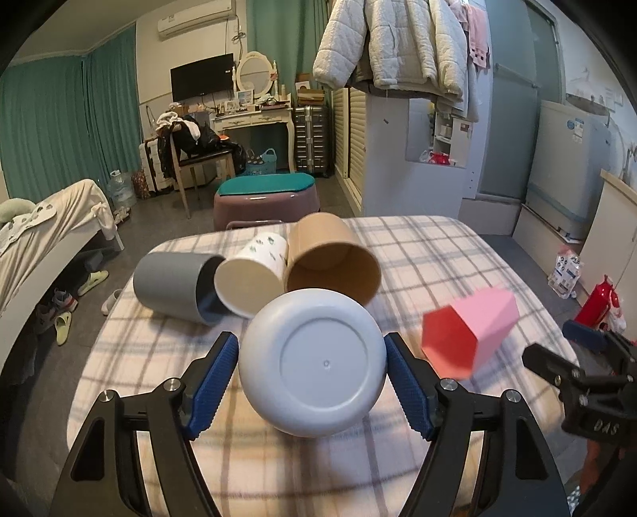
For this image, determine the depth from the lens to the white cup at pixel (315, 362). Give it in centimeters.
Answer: About 9.4 centimeters from the camera.
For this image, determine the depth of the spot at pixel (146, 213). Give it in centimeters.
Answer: About 191.4 centimeters from the camera.
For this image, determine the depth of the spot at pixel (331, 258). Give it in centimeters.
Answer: About 29.7 centimeters from the camera.
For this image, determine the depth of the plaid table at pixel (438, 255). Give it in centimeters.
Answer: About 32.0 centimeters from the camera.
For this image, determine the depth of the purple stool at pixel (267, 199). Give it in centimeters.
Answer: About 66.3 centimeters from the camera.
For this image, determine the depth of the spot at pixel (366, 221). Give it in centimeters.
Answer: About 39.7 centimeters from the camera.
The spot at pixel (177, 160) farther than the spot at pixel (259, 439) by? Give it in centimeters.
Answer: By about 126.1 centimeters.
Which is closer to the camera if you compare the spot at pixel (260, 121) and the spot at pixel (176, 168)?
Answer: The spot at pixel (176, 168) is in front.
